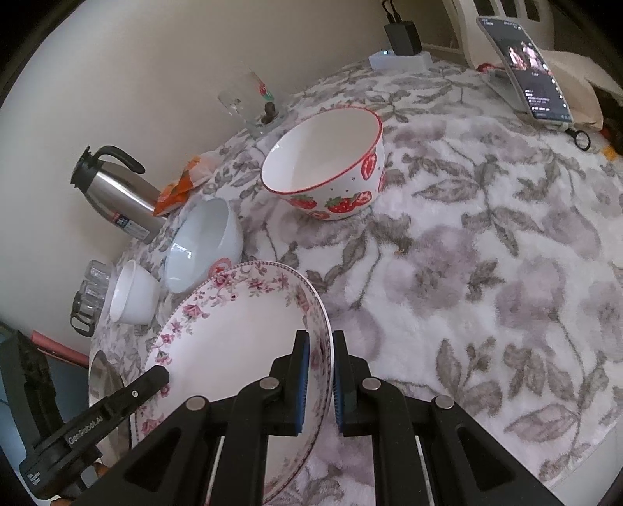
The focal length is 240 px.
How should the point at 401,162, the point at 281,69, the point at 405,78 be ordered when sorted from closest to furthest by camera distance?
the point at 401,162 < the point at 405,78 < the point at 281,69

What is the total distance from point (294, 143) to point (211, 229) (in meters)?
0.139

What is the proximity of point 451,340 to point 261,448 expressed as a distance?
5.14 inches

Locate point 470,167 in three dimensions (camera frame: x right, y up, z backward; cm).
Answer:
(14.0, 9.7, -16.8)

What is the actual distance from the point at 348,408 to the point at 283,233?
7.86 inches

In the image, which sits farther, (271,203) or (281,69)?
(281,69)

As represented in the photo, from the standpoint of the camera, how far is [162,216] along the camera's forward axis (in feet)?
1.482

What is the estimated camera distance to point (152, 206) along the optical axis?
0.427m

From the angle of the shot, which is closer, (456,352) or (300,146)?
(456,352)

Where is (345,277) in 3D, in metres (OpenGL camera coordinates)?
(0.023, -0.003, -0.187)

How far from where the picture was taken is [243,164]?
0.364m

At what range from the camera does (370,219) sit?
0.196 meters

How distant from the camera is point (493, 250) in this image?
13.7 centimetres

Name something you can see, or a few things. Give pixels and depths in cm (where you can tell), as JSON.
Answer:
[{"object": "strawberry-print bowl", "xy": [327, 171]}, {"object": "drinking glass", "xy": [249, 101]}, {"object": "lit phone", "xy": [526, 66]}, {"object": "plain white bowl", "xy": [132, 296], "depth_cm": 28.4}, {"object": "steel thermos", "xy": [117, 195], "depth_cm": 35.7}]

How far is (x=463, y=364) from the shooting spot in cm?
12.3

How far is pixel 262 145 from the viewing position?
357mm

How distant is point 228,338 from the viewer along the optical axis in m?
0.178

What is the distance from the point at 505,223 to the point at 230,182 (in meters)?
0.380
